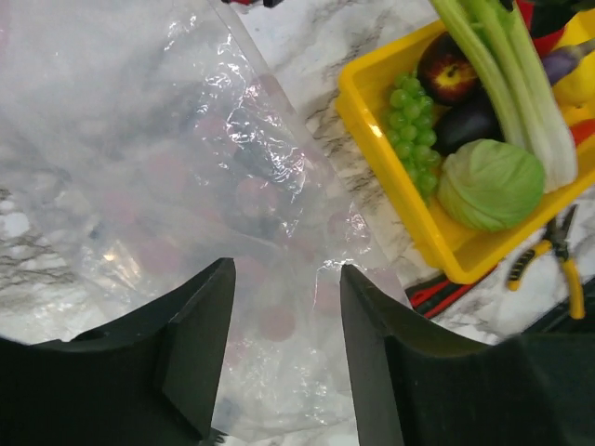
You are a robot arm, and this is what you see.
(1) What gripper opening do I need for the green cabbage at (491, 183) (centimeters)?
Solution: 9.9 centimeters
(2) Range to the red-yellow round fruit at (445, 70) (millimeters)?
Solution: 376 millimeters
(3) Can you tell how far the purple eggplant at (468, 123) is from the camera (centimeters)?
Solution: 39.7 centimeters
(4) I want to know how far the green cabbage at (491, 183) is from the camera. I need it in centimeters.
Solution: 34.8 centimeters
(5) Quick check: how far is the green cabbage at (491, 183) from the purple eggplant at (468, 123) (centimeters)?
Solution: 8.7 centimeters
